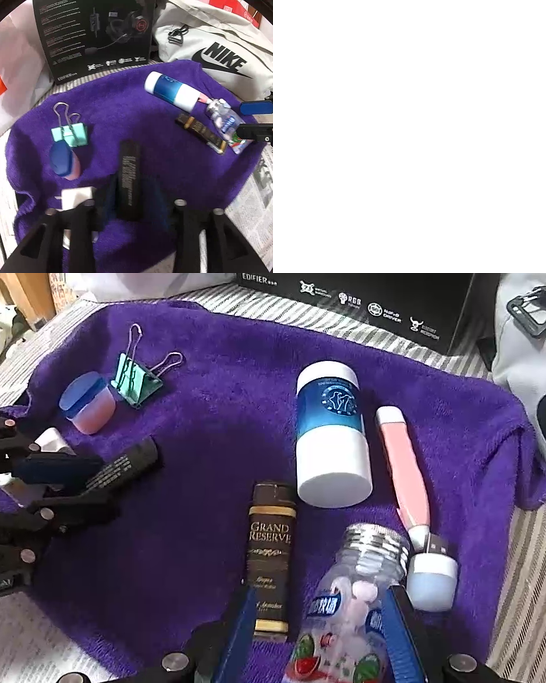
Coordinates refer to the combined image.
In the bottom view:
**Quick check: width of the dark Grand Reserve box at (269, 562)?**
0.8 inches

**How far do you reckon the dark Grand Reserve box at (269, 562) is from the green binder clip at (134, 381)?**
6.4 inches

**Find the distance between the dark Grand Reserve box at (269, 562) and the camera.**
6.4 inches

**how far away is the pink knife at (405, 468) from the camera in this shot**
7.2 inches

